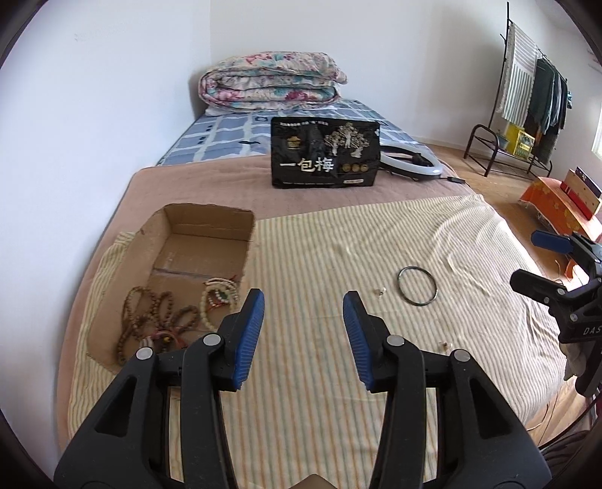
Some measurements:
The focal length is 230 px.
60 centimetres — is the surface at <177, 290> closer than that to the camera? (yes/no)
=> yes
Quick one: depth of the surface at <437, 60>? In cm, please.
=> 120.3 centimetres
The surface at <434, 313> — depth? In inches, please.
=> 11.0 inches
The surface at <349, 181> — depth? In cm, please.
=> 48.8 centimetres
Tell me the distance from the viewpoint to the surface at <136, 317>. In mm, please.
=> 234 millimetres
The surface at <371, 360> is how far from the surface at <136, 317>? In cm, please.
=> 29.9 centimetres
